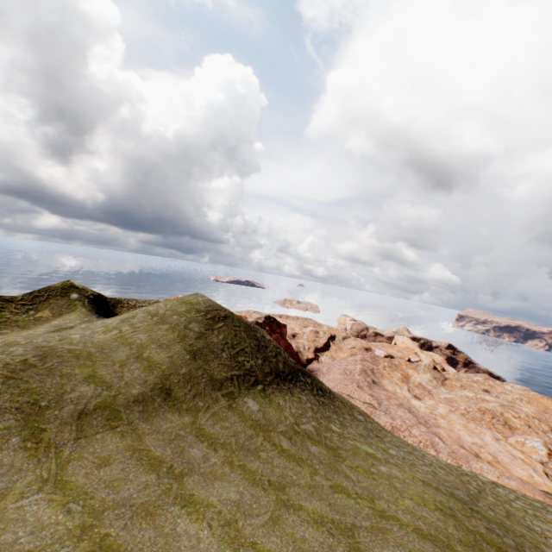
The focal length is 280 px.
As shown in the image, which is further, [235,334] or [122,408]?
[235,334]

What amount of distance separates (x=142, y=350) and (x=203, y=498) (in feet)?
35.0

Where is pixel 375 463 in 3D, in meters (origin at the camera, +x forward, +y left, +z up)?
(16.62, -6.00, -11.30)

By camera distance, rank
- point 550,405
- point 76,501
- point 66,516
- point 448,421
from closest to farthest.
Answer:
point 66,516
point 76,501
point 448,421
point 550,405

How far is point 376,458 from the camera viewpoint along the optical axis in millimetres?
17484

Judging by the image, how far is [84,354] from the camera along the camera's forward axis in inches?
651

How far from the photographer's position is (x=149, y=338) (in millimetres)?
19578

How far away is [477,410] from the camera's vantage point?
3706 cm

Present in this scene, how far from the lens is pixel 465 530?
11961 mm

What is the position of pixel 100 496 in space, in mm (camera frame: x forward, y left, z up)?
(9211, 5858, -7354)

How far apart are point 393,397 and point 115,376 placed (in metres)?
33.9

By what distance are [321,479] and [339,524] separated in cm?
288

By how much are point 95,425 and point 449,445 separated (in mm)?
29560

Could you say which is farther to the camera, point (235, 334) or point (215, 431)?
point (235, 334)

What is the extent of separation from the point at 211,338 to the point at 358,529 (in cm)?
1453

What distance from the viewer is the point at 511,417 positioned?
3462 centimetres

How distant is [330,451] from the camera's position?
16266 millimetres

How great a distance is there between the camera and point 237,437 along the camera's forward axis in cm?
1464

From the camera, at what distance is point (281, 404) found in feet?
62.6

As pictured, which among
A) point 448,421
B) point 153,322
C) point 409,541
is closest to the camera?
point 409,541

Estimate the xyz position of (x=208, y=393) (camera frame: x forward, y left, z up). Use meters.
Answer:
(16.92, 4.15, -7.22)

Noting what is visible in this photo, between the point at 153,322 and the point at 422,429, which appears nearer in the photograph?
the point at 153,322

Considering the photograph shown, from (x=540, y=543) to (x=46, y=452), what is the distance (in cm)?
2322
